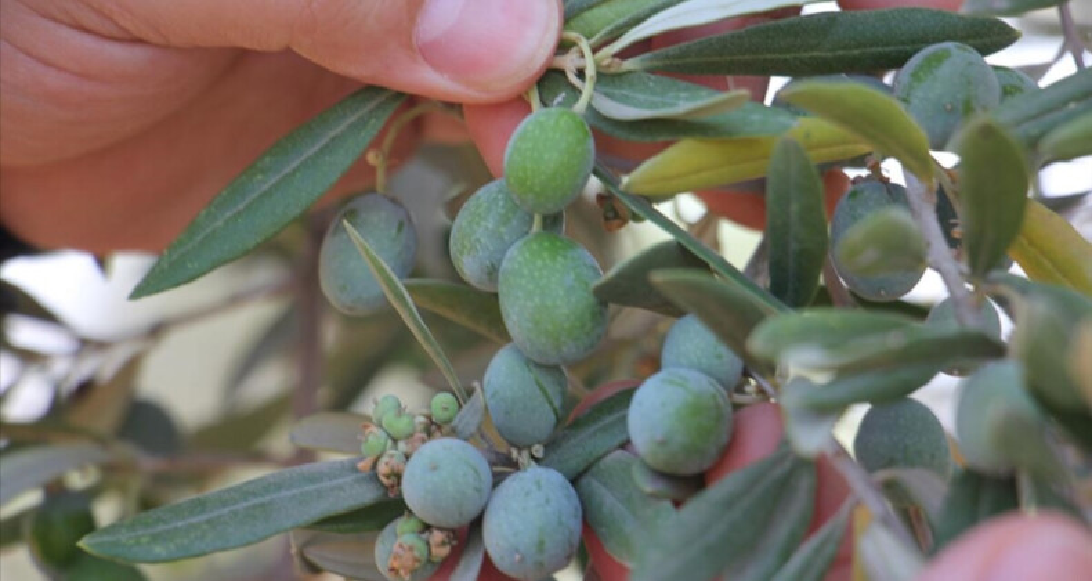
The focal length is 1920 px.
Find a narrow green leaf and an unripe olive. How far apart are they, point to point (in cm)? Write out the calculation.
Narrow green leaf: pixel (828, 44), depth ≈ 24.6 cm
Unripe olive: pixel (552, 299), depth ≈ 22.8 cm
Gap in the image plane ≈ 4.8 cm
Depth gap = 24.6 - 22.8 = 1.8 cm
Distance = √(gap in the image plane² + depth gap²) = √(4.8² + 1.8²) = 5.1 cm
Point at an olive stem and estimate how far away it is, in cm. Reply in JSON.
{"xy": [939, 248], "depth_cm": 21.6}
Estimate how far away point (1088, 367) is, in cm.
17.8
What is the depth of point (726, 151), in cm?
23.1
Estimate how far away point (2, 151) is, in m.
0.353
